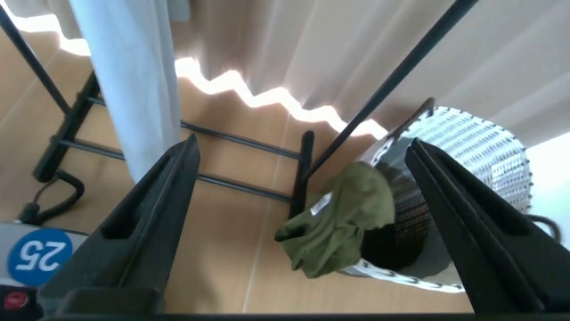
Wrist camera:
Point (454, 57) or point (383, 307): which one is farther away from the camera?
point (383, 307)
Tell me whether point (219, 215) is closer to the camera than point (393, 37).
no
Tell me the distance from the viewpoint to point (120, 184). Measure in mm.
794 millimeters
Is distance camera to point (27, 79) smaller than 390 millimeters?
no
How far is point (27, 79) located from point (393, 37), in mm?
1002 millimeters
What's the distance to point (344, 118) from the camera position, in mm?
1037 millimeters
